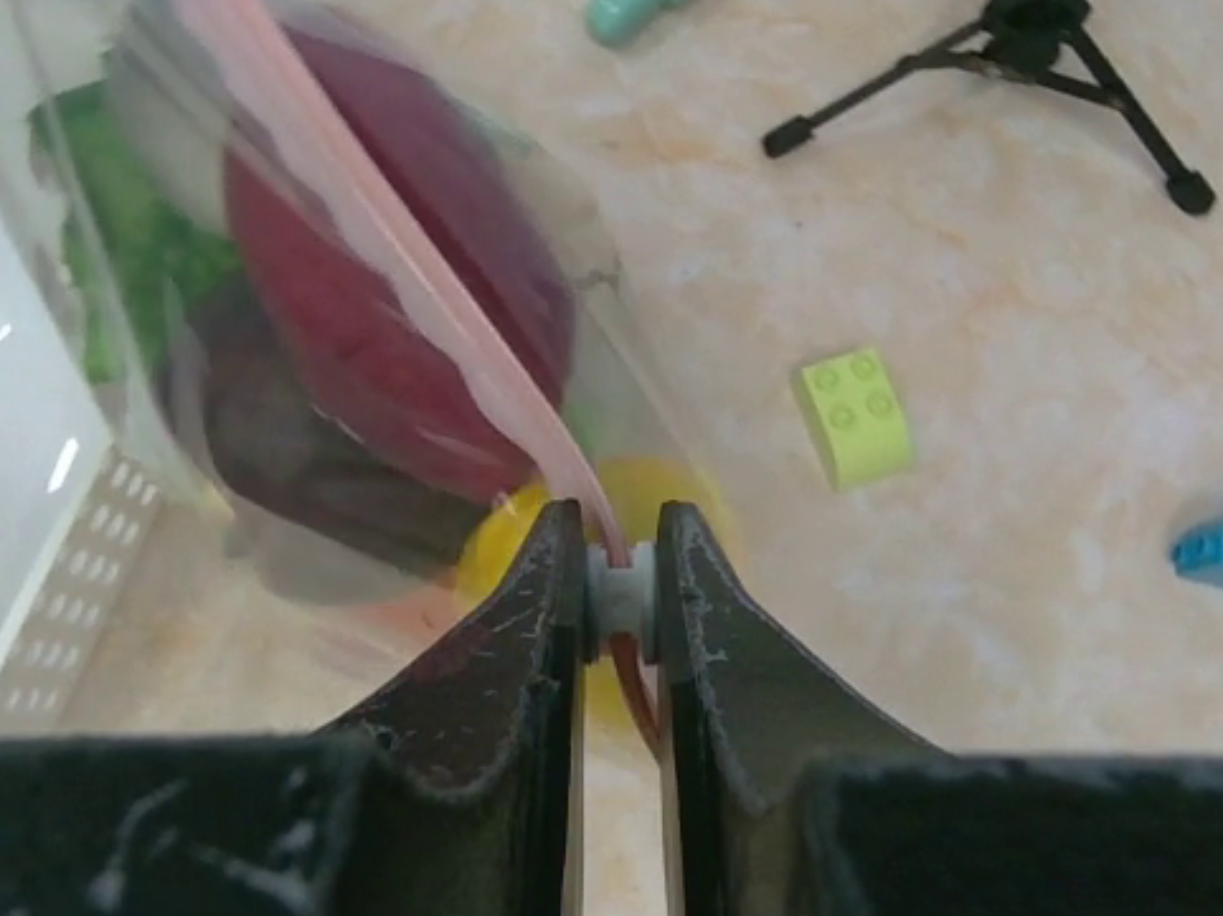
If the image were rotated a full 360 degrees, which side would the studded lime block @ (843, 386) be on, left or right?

right

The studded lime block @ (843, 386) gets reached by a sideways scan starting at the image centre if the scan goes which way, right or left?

right

